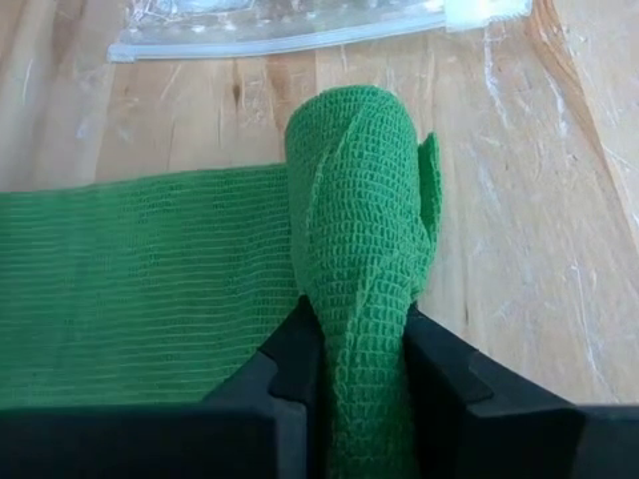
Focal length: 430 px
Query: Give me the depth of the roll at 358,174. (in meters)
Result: Maybe 0.100 m.
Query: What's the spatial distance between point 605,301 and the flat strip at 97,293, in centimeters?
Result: It's about 15.0 cm.
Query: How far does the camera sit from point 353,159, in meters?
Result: That's 0.102 m.
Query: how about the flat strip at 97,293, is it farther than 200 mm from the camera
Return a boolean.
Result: False
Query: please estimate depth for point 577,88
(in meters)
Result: Roughly 0.139 m.
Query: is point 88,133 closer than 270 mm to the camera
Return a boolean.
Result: True
